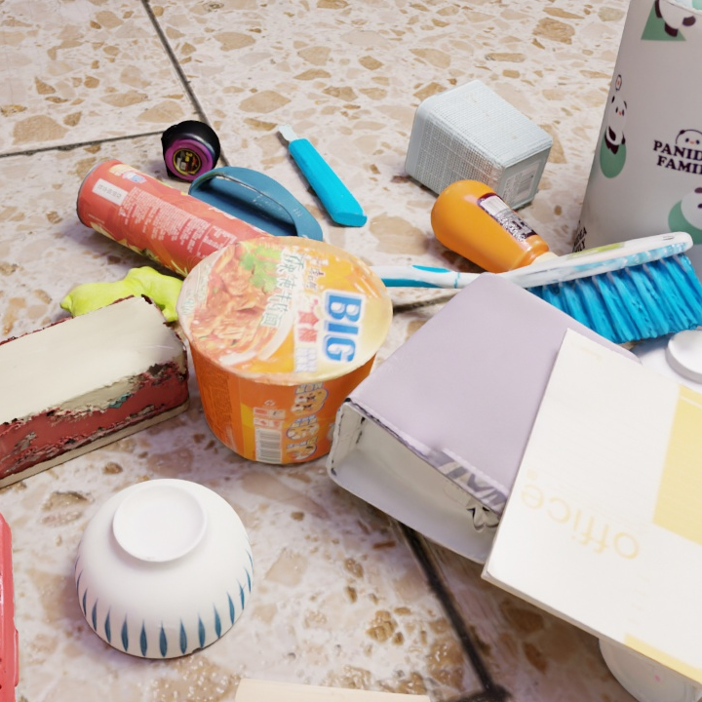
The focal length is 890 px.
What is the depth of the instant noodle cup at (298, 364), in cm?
66.3
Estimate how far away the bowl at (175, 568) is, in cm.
57.2
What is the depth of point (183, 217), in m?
0.75
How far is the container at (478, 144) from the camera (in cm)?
88.3
